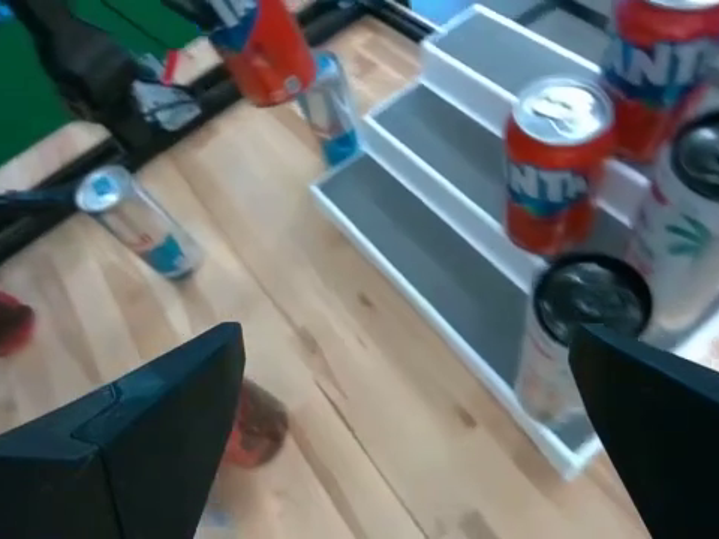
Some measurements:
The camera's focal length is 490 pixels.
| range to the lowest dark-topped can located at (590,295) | 227 millimeters. |
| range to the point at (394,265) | 443 millimeters. |
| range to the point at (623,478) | 89 millimeters. |
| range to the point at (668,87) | 279 millimeters. |
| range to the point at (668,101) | 288 millimeters. |
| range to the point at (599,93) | 280 millimeters. |
